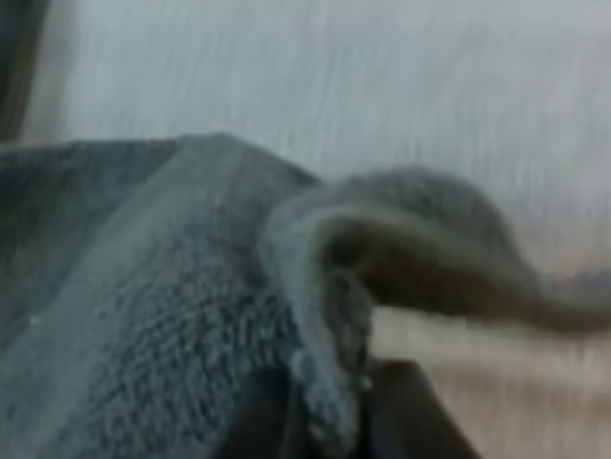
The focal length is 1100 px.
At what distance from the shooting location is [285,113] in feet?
1.68

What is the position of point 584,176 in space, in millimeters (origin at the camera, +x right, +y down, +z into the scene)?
(109, -21, 433)

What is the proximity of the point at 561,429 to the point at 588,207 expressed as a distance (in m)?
0.09

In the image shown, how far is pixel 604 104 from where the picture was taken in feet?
1.44

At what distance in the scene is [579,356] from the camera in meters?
0.41

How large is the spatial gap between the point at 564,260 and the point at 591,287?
0.66 inches

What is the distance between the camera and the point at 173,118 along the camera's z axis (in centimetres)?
54.3

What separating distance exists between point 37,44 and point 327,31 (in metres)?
0.18

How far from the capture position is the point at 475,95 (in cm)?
46.7

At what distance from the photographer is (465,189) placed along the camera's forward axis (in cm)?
43.7

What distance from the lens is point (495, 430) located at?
41.8 cm

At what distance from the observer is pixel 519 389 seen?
41.9 cm

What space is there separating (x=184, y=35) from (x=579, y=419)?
0.910 ft

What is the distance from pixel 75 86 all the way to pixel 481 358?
0.27 m

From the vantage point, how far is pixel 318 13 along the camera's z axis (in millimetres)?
521

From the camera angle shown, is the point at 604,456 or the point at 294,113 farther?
the point at 294,113

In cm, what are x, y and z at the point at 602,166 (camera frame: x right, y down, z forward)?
(11.5, -2.5, 43.1)

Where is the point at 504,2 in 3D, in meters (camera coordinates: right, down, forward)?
(0.086, -0.097, 0.476)

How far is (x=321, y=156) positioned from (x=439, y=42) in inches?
2.83
